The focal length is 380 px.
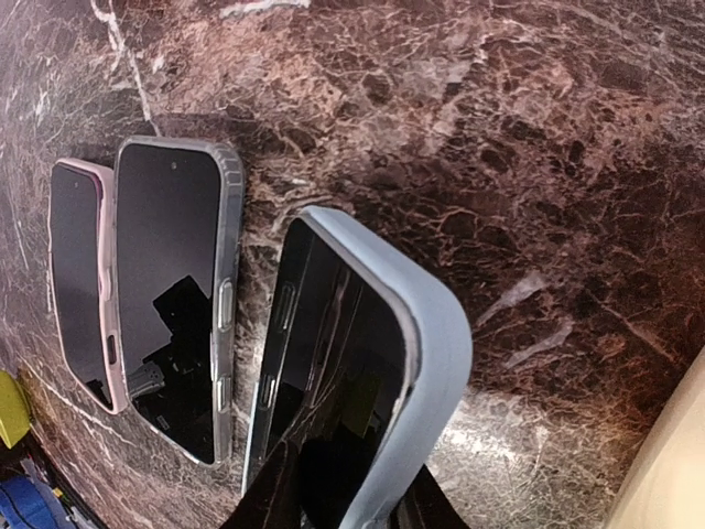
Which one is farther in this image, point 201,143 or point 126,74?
point 126,74

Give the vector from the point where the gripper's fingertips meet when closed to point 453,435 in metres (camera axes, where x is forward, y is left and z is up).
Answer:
(0.019, -0.036, -0.004)

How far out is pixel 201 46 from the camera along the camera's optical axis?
0.13 m

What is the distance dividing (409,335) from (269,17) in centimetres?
11.7

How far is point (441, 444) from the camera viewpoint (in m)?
0.12

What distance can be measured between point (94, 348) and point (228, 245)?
13.2 centimetres

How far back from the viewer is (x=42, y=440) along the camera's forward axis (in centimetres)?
37.2

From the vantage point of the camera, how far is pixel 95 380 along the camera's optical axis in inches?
7.67

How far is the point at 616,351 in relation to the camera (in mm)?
86

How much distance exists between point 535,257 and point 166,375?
0.517 feet

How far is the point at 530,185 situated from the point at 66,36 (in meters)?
0.29

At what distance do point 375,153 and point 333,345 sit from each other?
5.6 centimetres

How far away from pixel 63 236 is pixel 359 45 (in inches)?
7.54

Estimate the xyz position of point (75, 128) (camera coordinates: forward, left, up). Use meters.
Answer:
(0.180, 0.163, 0.083)

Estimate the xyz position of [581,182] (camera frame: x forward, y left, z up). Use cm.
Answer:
(8.4, -6.3, 2.2)

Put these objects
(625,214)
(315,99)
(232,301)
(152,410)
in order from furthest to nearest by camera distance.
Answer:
(152,410) > (232,301) > (315,99) > (625,214)

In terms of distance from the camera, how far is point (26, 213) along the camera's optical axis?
23.6 cm

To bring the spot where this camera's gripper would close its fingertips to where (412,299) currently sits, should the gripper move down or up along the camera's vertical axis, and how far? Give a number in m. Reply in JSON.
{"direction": "up", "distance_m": 0.046}

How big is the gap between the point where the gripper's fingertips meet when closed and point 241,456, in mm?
92

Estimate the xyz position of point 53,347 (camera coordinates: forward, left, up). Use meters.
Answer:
(0.253, 0.248, -0.070)

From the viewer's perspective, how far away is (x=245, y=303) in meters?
0.14

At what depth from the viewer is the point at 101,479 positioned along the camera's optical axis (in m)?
0.28

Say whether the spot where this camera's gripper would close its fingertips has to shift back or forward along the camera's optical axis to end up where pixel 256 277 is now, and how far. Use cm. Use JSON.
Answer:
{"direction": "forward", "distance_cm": 4.1}

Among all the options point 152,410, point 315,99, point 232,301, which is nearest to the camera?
point 315,99

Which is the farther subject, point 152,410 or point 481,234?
point 152,410

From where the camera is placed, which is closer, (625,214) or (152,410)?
(625,214)

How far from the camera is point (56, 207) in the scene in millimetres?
178
